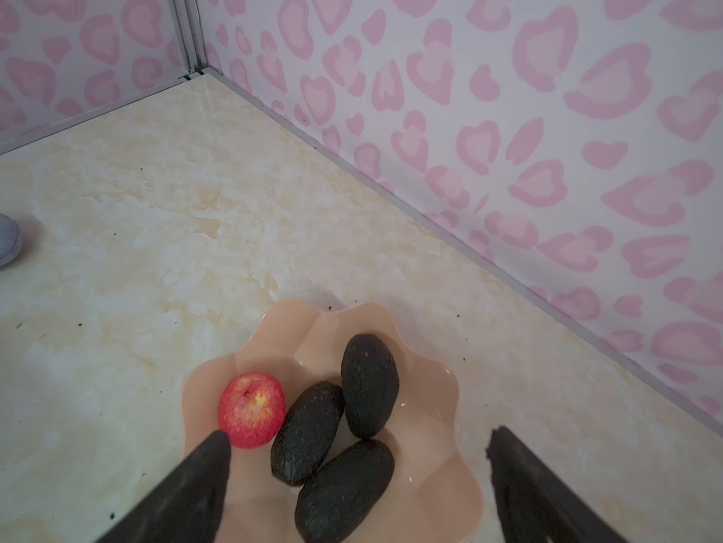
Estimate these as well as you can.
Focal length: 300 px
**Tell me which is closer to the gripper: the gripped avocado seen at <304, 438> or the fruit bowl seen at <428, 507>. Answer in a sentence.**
The answer is the gripped avocado.

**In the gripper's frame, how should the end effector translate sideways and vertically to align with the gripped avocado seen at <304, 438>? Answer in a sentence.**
Go 42 mm to the left and 144 mm down.

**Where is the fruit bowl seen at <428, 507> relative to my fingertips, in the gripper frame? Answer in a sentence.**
The hand-frame displacement from the fingertips to the fruit bowl seen at <428, 507> is 63 mm to the right, 199 mm down and 85 mm forward.

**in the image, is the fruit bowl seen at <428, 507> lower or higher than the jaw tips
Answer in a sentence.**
The fruit bowl seen at <428, 507> is lower in the image.

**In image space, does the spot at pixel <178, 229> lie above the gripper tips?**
Yes.

